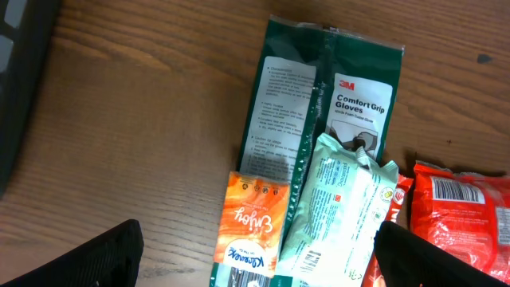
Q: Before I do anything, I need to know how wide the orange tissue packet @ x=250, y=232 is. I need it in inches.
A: My estimate is 2.0 in.
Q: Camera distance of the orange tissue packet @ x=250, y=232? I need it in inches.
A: 8.0 in from the camera.
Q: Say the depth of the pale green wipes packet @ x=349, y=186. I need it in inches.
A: Around 8.5 in.
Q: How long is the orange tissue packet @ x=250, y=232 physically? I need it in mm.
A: around 74 mm
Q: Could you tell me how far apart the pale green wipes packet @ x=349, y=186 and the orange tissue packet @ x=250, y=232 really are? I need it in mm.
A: About 89 mm, straight-line.
